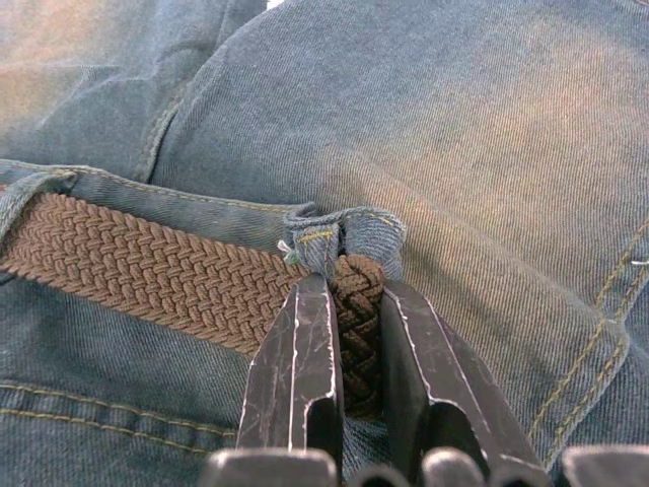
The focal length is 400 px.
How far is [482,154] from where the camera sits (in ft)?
0.50

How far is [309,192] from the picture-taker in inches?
5.51

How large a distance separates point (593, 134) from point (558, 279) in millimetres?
66

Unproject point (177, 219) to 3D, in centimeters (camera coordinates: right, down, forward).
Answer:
(-5.0, -0.9, 13.5)

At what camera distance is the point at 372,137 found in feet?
0.52

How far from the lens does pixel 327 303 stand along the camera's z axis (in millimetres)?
77

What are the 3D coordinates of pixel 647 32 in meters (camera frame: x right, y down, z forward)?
(0.138, -0.090, 0.167)

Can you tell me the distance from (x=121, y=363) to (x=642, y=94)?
212 millimetres

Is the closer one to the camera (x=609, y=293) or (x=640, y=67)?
(x=609, y=293)

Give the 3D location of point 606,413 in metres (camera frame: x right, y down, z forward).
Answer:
(0.068, 0.040, 0.094)

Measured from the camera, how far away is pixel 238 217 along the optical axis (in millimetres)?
133

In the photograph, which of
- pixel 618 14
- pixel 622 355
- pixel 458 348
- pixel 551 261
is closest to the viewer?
pixel 458 348

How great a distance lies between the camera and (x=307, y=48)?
0.577 ft

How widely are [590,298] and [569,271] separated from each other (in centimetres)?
1.1

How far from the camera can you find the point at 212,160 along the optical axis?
0.15 m

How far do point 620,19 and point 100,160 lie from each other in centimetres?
23.0

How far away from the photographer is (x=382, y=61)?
17.4 centimetres

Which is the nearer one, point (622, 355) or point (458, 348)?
point (458, 348)

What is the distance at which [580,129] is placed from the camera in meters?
0.15

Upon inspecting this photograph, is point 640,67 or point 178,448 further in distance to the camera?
point 640,67

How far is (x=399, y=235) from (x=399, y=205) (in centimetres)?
3.8

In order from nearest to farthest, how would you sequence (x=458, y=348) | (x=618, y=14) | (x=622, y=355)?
(x=458, y=348) → (x=622, y=355) → (x=618, y=14)

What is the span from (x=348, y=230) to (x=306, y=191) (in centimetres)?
4.2
